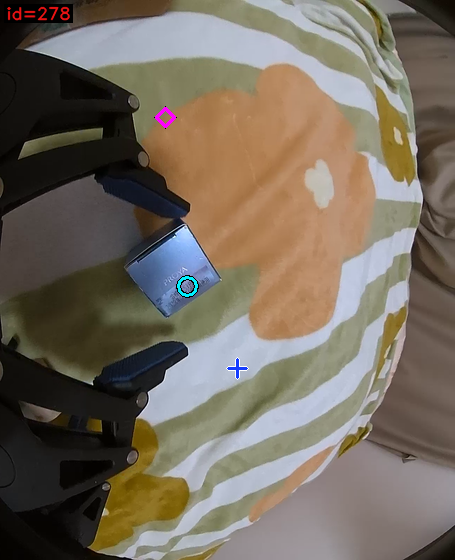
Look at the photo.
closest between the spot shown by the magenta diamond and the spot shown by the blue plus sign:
The spot shown by the magenta diamond
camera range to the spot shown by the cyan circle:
108 mm
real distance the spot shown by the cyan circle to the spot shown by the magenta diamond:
105 mm
